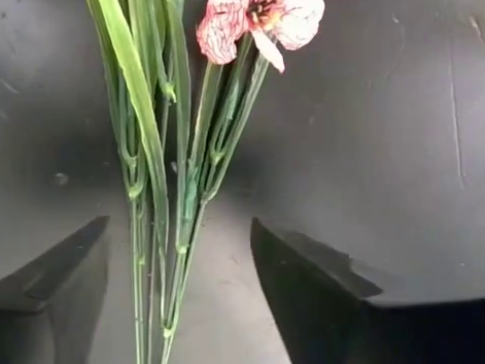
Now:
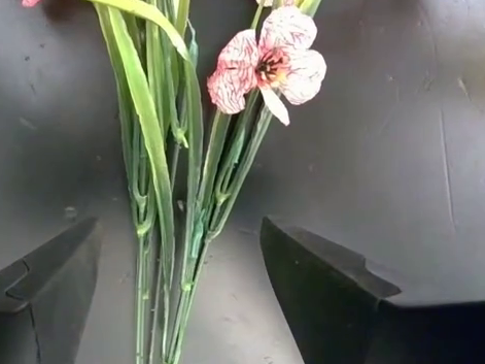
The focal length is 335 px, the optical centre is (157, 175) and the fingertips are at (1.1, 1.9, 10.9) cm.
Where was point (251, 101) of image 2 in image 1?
[244, 51]
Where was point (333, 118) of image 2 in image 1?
[332, 64]
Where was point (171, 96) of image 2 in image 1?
[157, 47]
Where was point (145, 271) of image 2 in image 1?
[140, 236]
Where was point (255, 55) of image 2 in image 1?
out of view
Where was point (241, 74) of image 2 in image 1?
[231, 19]
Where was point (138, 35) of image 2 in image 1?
out of view
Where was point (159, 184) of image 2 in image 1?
[149, 143]
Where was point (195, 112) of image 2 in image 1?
[181, 62]
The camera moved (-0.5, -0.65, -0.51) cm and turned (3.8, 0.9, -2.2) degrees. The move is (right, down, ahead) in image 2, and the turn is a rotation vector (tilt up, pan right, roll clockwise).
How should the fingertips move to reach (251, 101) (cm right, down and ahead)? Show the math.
Same point in image 1: (244, 51)
Lens distortion: small
Without the rotation = (244, 51) rotated by (-3.8, -0.9, 2.2) degrees = (241, 79)
Parallax in y = 79 - 101 = -22 px
Pixels from centre = 79 - 175 = -96 px
Depth = (focal length * move down - pixels from centre * move ahead) / parallax = (335 * (-0.65) - (-96) * (-0.51)) / (-22) = (-217.75 - 48.96) / (-22) = -266.71 / (-22) = 12.1 cm
Right of the camera = (x - centre x) * depth / focal length = (251 - 157) * 12.1 / 335 = 3.4 cm
Down from the camera = (y - centre y) * depth / focal length = (101 - 175) * 12.1 / 335 = -2.7 cm
From the fingertips = (right, down, depth) - fingertips = (3.4, -2.7, 12.1) - (1.1, 1.9, 10.9) = (2.3, -4.6, 1.2) cm
Would closing now pinch that exact spot? no
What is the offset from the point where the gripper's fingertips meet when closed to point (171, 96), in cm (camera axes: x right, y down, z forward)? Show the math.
Same point in image 1: (157, 47)
Lens distortion: small
Without the rotation = (157, 47) rotated by (-3.8, -0.9, 2.2) degrees = (156, 72)
Parallax in y = 72 - 96 = -24 px
Pixels from centre = 72 - 175 = -103 px
Depth = (focal length * move down - pixels from centre * move ahead) / parallax = (335 * (-0.65) - (-103) * (-0.51)) / (-24) = (-217.75 - 52.53) / (-24) = -270.28 / (-24) = 11.3 cm
Right of the camera = (x - centre x) * depth / focal length = (171 - 157) * 11.3 / 335 = 0.5 cm
Down from the camera = (y - centre y) * depth / focal length = (96 - 175) * 11.3 / 335 = -2.7 cm
From the fingertips = (right, down, depth) - fingertips = (0.5, -2.7, 11.3) - (1.1, 1.9, 10.9) = (-0.6, -4.6, 0.4) cm
Would closing now pinch that exact spot? no
